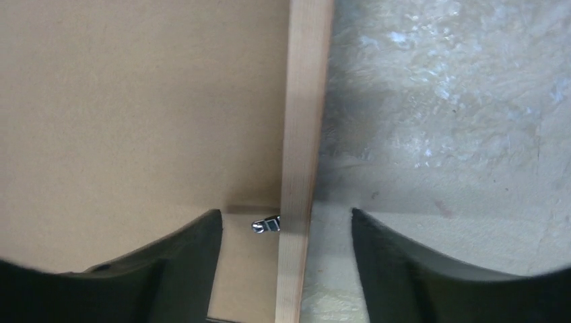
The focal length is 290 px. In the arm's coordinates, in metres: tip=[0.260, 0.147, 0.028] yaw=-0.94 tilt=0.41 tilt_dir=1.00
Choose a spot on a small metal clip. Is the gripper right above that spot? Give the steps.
Small metal clip: at (268, 225)
Going straight down, the gripper lands at: (287, 217)
Gap right in the image ≈ -0.010 m
Gap up in the image ≈ -0.009 m
Image right, in the arm's axes = (cos(yaw), sin(yaw)) = (cos(-0.94), sin(-0.94)) = (0.590, -0.808)
Image up, in the arm's axes = (-sin(yaw), cos(yaw)) = (0.808, 0.590)
Move = gap right × image right + gap up × image up = -0.010 × (0.590, -0.808) + (-0.009) × (0.808, 0.590) = (-0.013, 0.003) m
Goal = tip + move = (0.260, 0.147) + (-0.013, 0.003) = (0.247, 0.150) m
Distance to move = √((-0.013)² + 0.003²) = 0.013 m
Lined up (within 0.02 m)? 0.013 < 0.02, so yes
